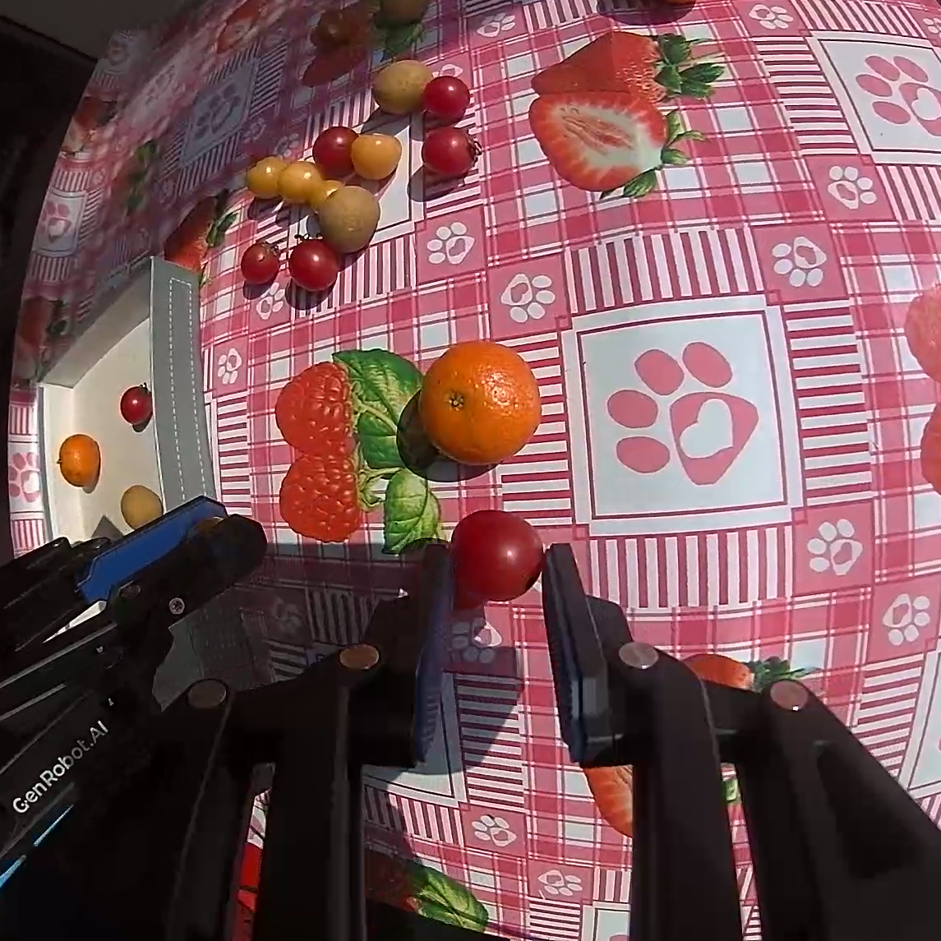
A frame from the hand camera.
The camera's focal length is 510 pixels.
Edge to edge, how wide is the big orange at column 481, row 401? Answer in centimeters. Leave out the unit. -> 3.8
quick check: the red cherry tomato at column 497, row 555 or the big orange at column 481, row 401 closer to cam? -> red cherry tomato
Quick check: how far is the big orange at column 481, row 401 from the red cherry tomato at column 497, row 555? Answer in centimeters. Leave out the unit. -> 4.9
